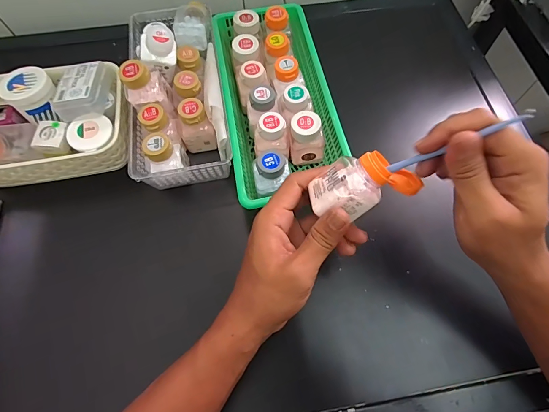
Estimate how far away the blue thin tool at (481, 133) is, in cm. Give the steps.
Opposite edges: (388, 170), (536, 111)
True size across the view ≈ 11.8 cm
Apparent size = √((536 − 388)² + (170 − 111)²) = 159 px
Focal length ≈ 340 px
Distance = focal length × true size / apparent size = 340 × 11.8 / 159 = 25.2 cm
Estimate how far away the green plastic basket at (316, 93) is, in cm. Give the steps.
Opposite edges: (231, 12), (261, 207)
True size across the view ≈ 25.4 cm
Apparent size = √((261 − 231)² + (207 − 12)²) = 197 px
Distance = focal length × true size / apparent size = 340 × 25.4 / 197 = 43.8 cm
